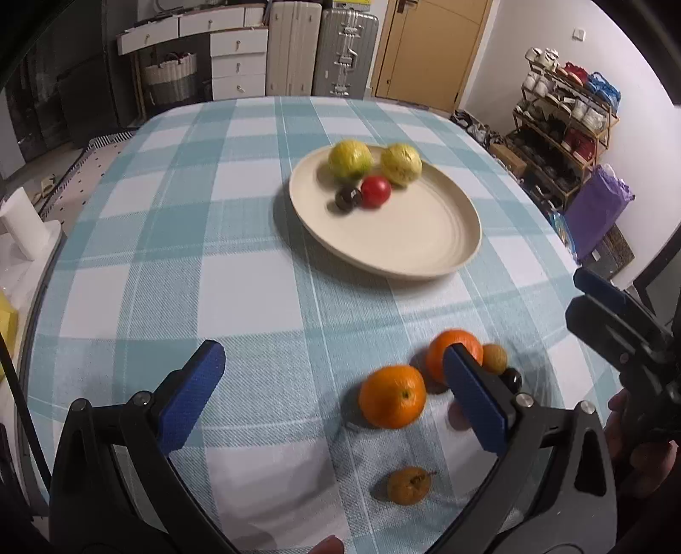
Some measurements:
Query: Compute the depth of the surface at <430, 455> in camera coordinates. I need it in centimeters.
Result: 13.3 centimeters
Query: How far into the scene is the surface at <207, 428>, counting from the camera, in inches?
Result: 5.0 inches
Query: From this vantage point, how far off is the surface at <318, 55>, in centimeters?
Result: 120.4 centimeters
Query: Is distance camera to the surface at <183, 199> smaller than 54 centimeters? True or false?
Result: True
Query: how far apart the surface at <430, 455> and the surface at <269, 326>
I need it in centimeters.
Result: 14.5 centimeters
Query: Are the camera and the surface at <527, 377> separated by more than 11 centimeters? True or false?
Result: True
